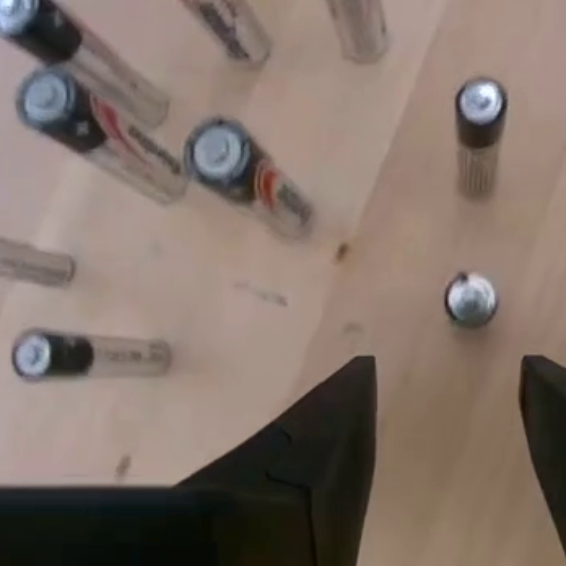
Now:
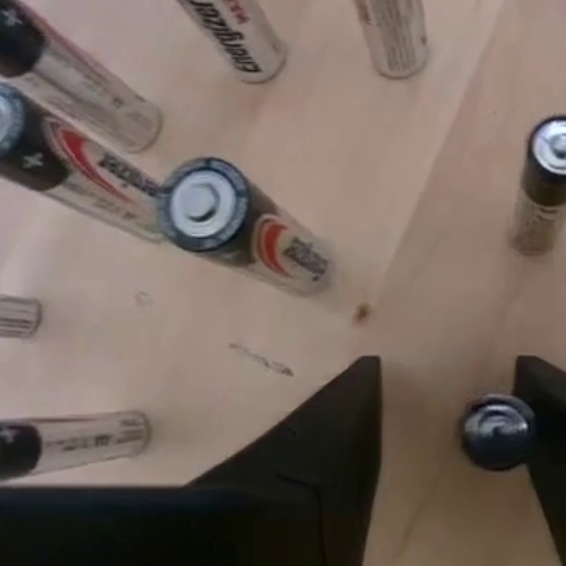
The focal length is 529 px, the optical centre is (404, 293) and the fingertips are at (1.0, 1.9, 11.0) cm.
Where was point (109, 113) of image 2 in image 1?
[127, 95]
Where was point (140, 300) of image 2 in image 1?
[155, 251]
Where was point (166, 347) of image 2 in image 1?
[181, 288]
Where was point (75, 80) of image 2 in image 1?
[103, 68]
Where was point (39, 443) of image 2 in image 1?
[92, 352]
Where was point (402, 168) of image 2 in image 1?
[370, 134]
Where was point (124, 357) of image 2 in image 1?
[146, 297]
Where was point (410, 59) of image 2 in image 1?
[373, 46]
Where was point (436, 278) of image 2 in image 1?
[401, 221]
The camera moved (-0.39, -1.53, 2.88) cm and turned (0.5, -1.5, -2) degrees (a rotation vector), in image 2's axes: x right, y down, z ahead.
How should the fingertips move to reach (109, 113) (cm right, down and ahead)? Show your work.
Match in image 1: (127, 95)
Lens distortion: small
Without the rotation = (127, 95) rotated by (-0.5, 1.5, 2) degrees = (152, 94)
Disparity in x = 152 − 109 = 43 px
Pixels from centre = 152 − 404 = -252 px
Depth = (focal length × move right − pixels from centre × move ahead) ÷ disparity = (529 × (-0.39) − (-252) × 2.88) ÷ 43 = (-206.31 − (-725.76)) ÷ 43 = 519.45 ÷ 43 = 12.1 cm
Right of the camera = (x − centre x) × depth ÷ focal length = (109 − 404) × 12.1 ÷ 529 = -6.7 cm
Down from the camera = (y − centre y) × depth ÷ focal length = (113 − 293) × 12.1 ÷ 529 = -4.1 cm
From the fingertips = (right, down, depth) − fingertips = (-6.7, -4.1, 12.1) − (1.0, 1.9, 11.0) = (-7.7, -6.0, 1.1) cm
Would the fingertips close on that exact spot? no
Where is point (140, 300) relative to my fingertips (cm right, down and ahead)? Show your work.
Match in image 1: (155, 251)
Lens distortion: small
Without the rotation = (155, 251) rotated by (-0.5, 1.5, 2) degrees = (173, 248)
Disparity in y = 248 − 300 = -52 px
Pixels from centre = 248 − 293 = -45 px
Depth = (focal length × move down − pixels from centre × move ahead) ÷ disparity = (529 × (-1.53) − (-45) × 2.88) ÷ (-52) = (-809.37 − (-129.6)) ÷ (-52) = -679.77 ÷ (-52) = 13.1 cm
Right of the camera = (x − centre x) × depth ÷ focal length = (140 − 404) × 13.1 ÷ 529 = -6.5 cm
Down from the camera = (y − centre y) × depth ÷ focal length = (300 − 293) × 13.1 ÷ 529 = 0.2 cm
From the fingertips = (right, down, depth) − fingertips = (-6.5, 0.2, 13.1) − (1.0, 1.9, 11.0) = (-7.5, -1.7, 2.1) cm
Would the fingertips close on that exact spot? no
